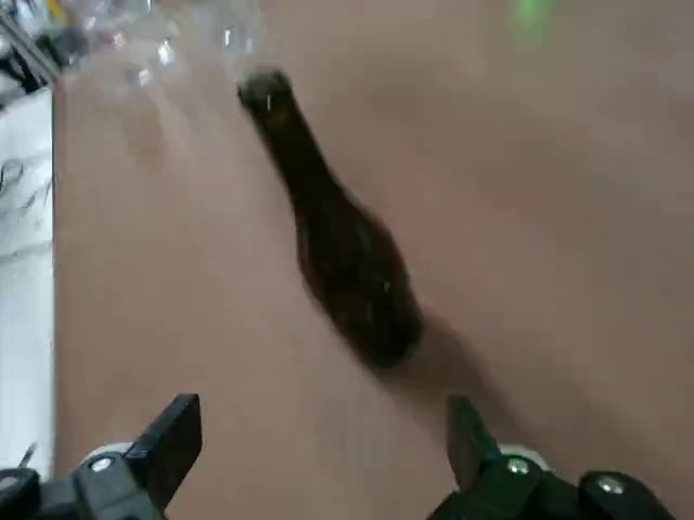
The side offset from the fingertips to the dark bottle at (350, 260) works out to 0.7 cm to the right.
Aligning the fingers with the dark bottle, as seen in the wrist camera, takes a vertical move of 3.3 cm up.
From the lens, the dark bottle is about 32.2 cm away.
